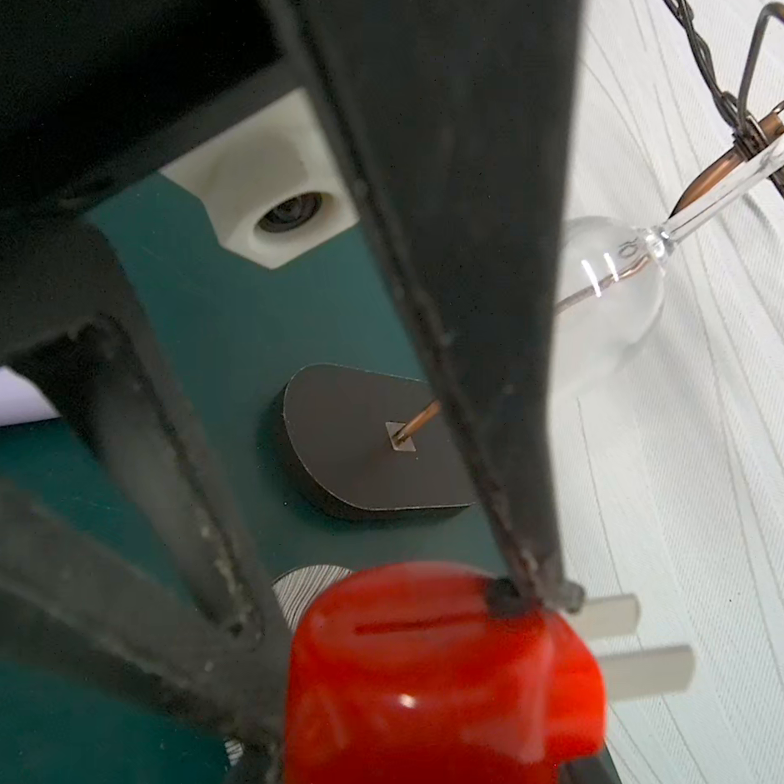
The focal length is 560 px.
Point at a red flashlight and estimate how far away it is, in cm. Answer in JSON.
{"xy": [414, 740], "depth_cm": 6.7}
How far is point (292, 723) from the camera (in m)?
0.071
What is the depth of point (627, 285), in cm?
23.2
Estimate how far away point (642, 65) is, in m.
0.491
